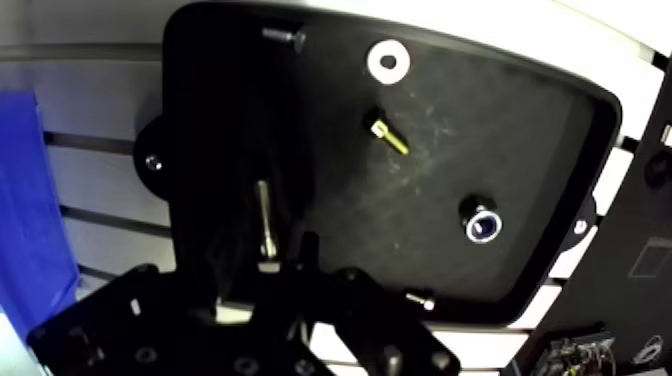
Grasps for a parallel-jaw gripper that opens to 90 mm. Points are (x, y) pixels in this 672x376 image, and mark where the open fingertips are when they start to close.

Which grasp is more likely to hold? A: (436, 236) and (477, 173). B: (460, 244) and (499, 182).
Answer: B

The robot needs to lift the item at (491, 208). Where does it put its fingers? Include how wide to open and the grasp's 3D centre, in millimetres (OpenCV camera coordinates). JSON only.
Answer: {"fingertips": [[441, 232], [514, 197]], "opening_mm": 41, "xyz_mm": [72, 8, 179]}

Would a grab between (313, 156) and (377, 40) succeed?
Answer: No

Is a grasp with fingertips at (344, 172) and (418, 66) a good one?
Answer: Yes

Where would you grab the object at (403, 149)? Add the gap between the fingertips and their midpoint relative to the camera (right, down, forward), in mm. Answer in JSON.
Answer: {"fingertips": [[366, 156], [411, 97]], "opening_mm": 33, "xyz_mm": [24, -30, 159]}

